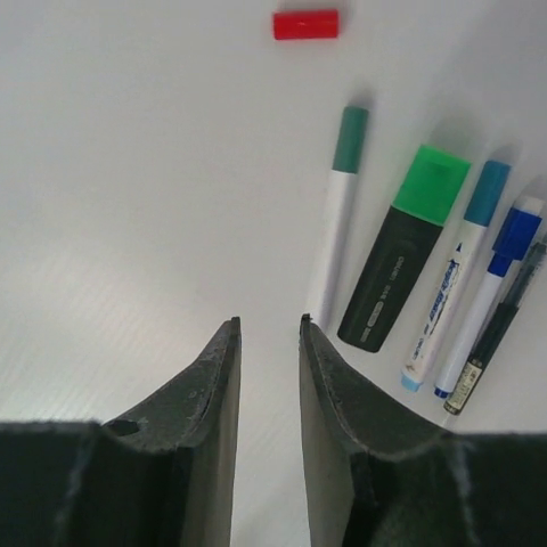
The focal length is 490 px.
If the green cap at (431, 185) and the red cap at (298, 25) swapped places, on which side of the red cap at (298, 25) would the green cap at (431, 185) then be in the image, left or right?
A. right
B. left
B.
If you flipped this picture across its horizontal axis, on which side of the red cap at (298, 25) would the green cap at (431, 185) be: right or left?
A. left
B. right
B.
